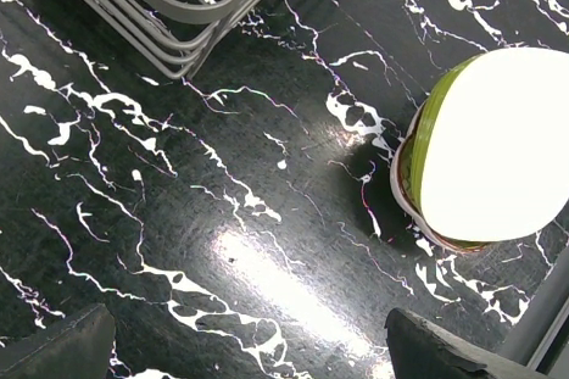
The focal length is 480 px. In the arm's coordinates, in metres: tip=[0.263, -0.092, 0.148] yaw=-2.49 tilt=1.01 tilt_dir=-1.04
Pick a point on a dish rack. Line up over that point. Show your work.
Dish rack: pixel (173, 11)
Spot straight below the gripper: (206, 322)
Gap right in the picture ≈ -0.028 m
Gap up in the picture ≈ 0.115 m
Picture right, in the arm's axes = (cos(yaw), sin(yaw)) = (cos(-2.49), sin(-2.49)) = (-0.795, -0.606)
Picture up, in the arm's axes = (-sin(yaw), cos(yaw)) = (0.606, -0.795)
Move = gap right × picture right + gap up × picture up = -0.028 × (-0.795, -0.606) + 0.115 × (0.606, -0.795) = (0.092, -0.074) m
New position = tip + move = (0.263, -0.092) + (0.092, -0.074) = (0.355, -0.166) m
Length of the move = √(0.092² + (-0.074)²) = 0.118 m
Lined up before moving (within 0.02 m)? 0.118 ≥ 0.02, so no
